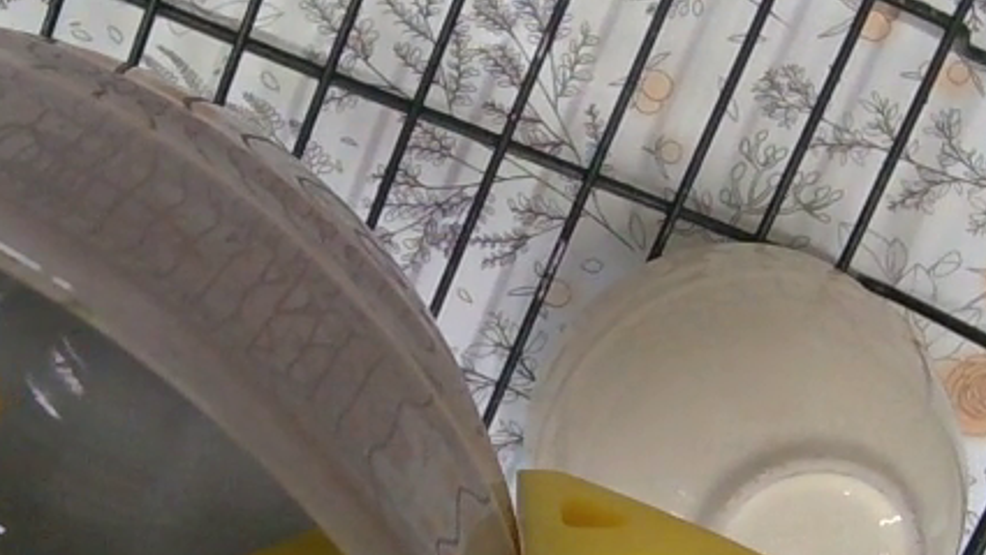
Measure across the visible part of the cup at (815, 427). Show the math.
Real size ≈ 9.7 cm
Opposite edges: (583, 317), (963, 498)
Size in pixels = √((963 − 583)² + (498 − 317)²) = 421 px
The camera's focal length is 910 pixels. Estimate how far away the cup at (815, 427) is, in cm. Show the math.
Distance = focal length × real size ÷ size in pixels = 910 × 9.7 ÷ 421 = 21.0 cm
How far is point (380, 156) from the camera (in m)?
0.27
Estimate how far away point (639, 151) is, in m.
0.27
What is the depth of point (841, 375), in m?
0.20
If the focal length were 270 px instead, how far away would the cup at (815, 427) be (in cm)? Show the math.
Distance = focal length × real size ÷ size in pixels = 270 × 9.7 ÷ 421 = 6.2 cm
